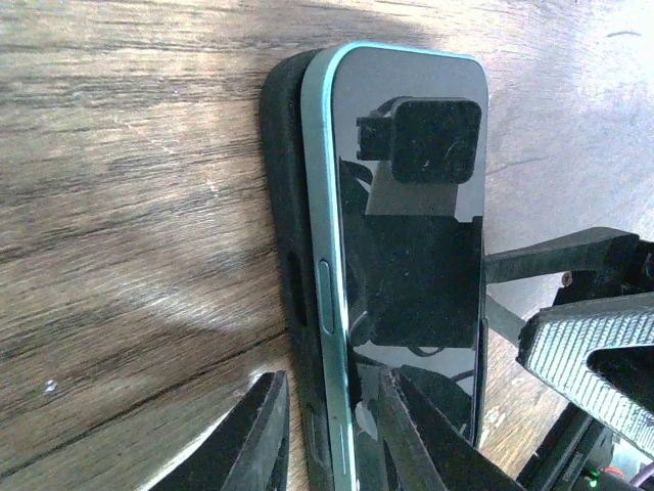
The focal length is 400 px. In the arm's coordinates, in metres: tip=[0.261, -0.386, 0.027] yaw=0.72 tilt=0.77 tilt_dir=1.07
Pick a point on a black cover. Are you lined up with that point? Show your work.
Black cover: pixel (277, 183)
Where the gripper would land, going straight down: (324, 389)
Gap right in the picture ≈ -0.005 m
Gap up in the picture ≈ 0.049 m
Picture right, in the arm's axes = (cos(yaw), sin(yaw)) = (cos(0.72), sin(0.72)) = (0.752, 0.659)
Picture up, in the arm's axes = (-sin(yaw), cos(yaw)) = (-0.659, 0.752)
Move = gap right × picture right + gap up × picture up = -0.005 × (0.752, 0.659) + 0.049 × (-0.659, 0.752) = (-0.036, 0.034) m
New position = tip + move = (0.261, -0.386) + (-0.036, 0.034) = (0.225, -0.352) m
Distance to move = √((-0.036)² + 0.034²) = 0.050 m
Lined up (within 0.02 m)? 0.050 ≥ 0.02, so no
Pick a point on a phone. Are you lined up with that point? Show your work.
Phone: pixel (409, 256)
Where the gripper would land, going straight down: (324, 389)
Gap right in the picture ≈ 0.026 m
Gap up in the picture ≈ 0.029 m
Picture right, in the arm's axes = (cos(yaw), sin(yaw)) = (cos(0.72), sin(0.72)) = (0.752, 0.659)
Picture up, in the arm's axes = (-sin(yaw), cos(yaw)) = (-0.659, 0.752)
Move = gap right × picture right + gap up × picture up = 0.026 × (0.752, 0.659) + 0.029 × (-0.659, 0.752) = (0.000, 0.039) m
New position = tip + move = (0.261, -0.386) + (0.000, 0.039) = (0.261, -0.347) m
Distance to move = √(0.000² + 0.039²) = 0.039 m
Lined up (within 0.02 m)? 0.039 ≥ 0.02, so no
